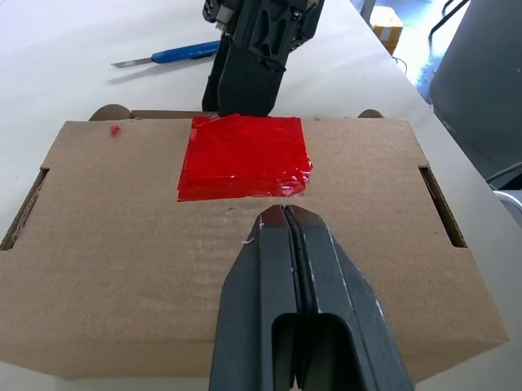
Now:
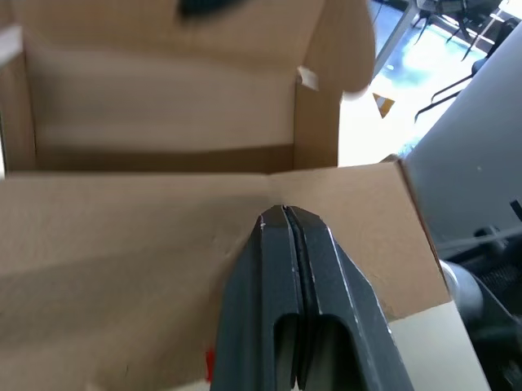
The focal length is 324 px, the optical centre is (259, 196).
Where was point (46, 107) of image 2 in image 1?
out of view
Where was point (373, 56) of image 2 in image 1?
out of view
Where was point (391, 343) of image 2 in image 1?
on the gripper
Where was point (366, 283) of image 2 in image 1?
on the gripper
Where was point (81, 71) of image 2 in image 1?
out of view
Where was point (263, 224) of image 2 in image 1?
on the gripper
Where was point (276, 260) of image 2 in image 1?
on the gripper
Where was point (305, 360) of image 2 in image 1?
on the gripper
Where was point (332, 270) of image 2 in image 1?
on the gripper
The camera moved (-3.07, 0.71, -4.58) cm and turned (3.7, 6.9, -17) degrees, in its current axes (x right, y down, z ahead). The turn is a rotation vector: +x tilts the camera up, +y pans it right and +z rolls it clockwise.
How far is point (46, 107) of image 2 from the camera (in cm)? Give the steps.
Same point in image 1: out of view, so can't triangulate
Depth by eye ≈ 13.7 cm
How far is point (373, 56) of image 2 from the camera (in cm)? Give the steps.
Same point in image 1: out of view, so can't triangulate
Depth by eye ≈ 15.7 cm
